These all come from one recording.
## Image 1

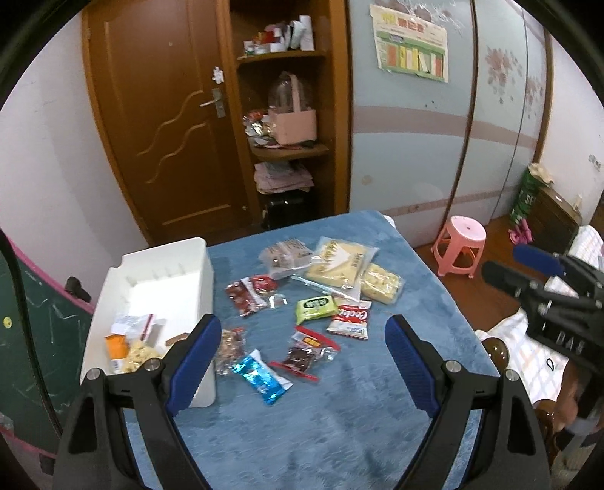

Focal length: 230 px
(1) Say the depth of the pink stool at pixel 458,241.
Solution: 107.7 cm
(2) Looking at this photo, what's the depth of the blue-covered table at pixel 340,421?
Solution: 26.4 cm
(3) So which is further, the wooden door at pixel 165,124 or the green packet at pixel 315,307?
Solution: the wooden door
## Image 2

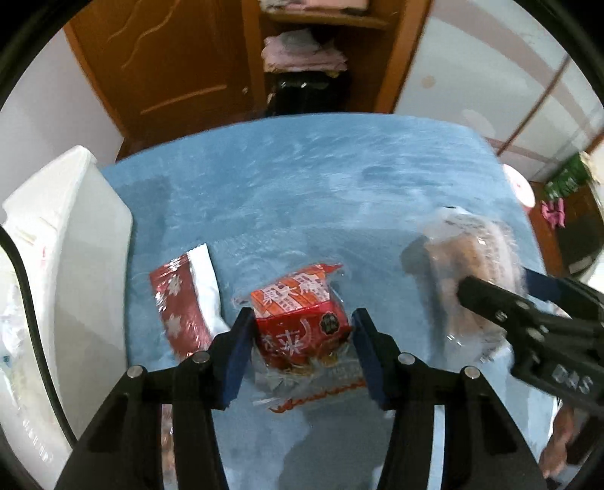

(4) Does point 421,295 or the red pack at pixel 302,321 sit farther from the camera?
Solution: point 421,295
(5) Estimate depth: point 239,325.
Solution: 9.7 cm
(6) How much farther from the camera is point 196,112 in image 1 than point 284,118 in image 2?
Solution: 84.9 cm
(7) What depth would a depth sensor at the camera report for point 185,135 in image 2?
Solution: 107.0 cm
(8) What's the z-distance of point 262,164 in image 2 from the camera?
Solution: 18.6 cm
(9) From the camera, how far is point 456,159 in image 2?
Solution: 19.9 cm
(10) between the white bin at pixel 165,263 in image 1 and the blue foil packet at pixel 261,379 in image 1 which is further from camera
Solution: the white bin
